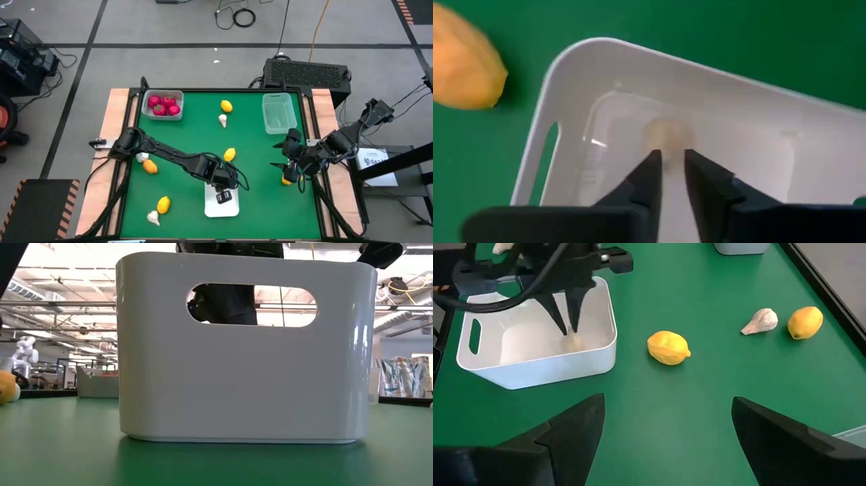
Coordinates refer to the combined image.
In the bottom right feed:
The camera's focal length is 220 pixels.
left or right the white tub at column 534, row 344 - left
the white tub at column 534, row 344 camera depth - 14.4 inches
